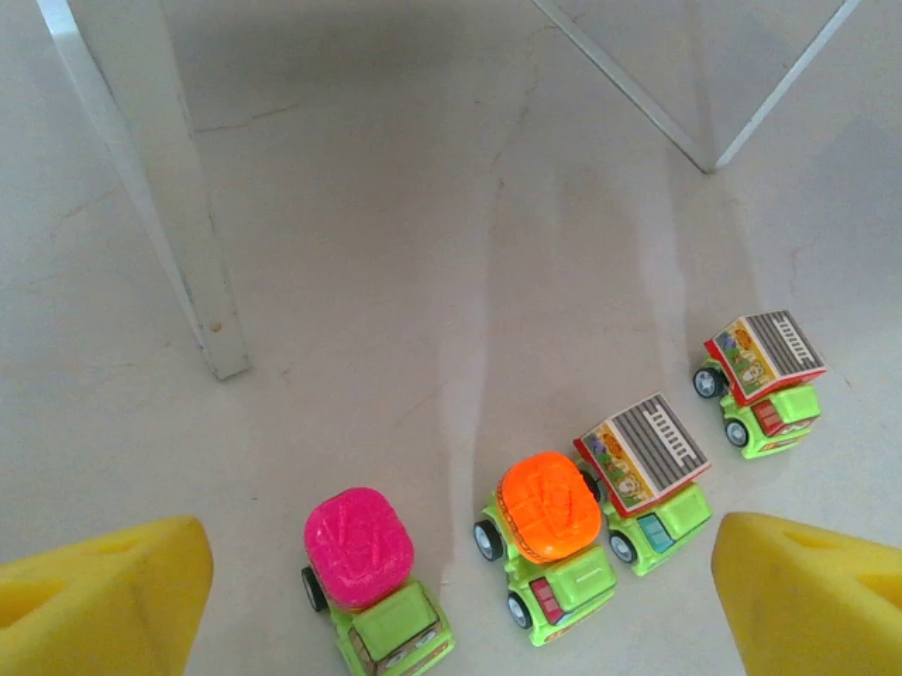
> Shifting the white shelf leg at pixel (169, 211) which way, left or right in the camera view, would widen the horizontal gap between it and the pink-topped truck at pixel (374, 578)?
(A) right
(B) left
(B) left
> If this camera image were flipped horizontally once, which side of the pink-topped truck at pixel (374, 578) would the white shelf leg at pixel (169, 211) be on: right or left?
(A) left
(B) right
(B) right
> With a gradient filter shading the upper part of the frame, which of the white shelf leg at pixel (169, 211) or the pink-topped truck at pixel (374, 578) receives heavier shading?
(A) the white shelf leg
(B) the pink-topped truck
(A) the white shelf leg
